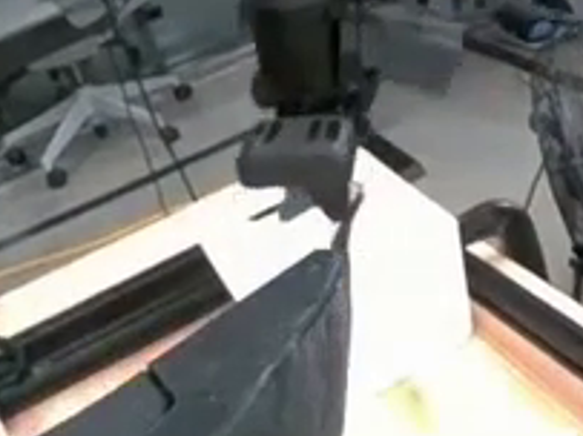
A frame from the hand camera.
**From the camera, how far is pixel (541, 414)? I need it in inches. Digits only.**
21.4

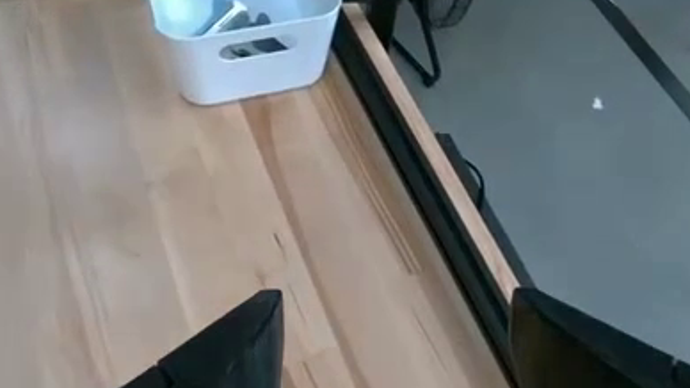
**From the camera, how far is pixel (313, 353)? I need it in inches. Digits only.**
15.1

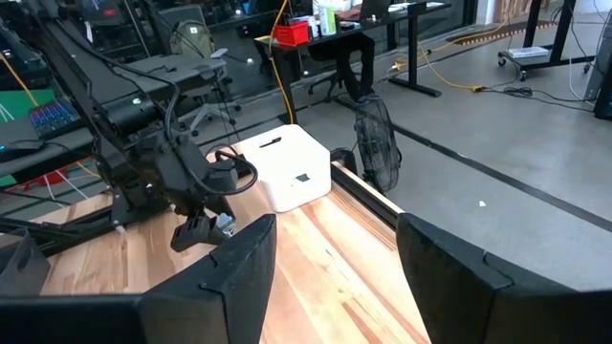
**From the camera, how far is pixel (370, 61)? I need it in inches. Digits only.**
117.8

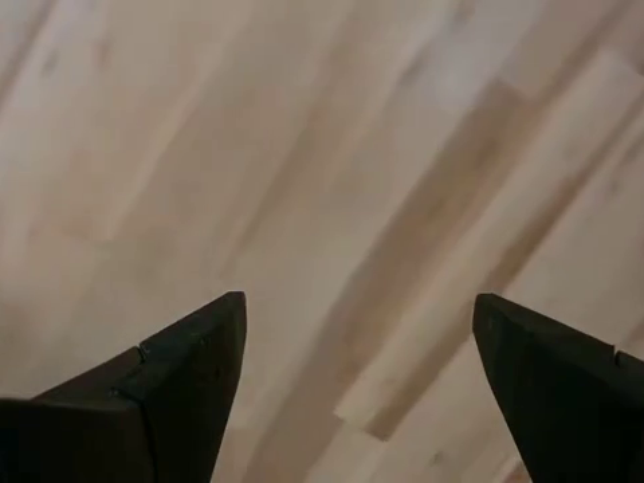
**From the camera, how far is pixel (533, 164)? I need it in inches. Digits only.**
10.6

